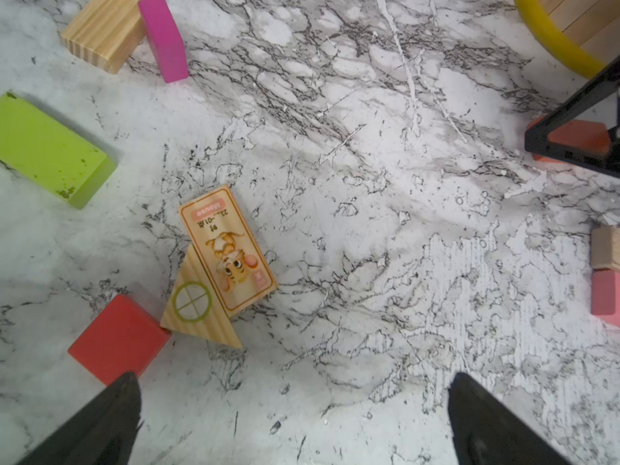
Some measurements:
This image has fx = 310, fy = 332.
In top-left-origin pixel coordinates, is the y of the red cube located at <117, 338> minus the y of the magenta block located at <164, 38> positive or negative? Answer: positive
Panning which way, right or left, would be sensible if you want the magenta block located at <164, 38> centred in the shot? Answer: left
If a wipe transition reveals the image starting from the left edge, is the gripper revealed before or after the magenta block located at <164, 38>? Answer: after
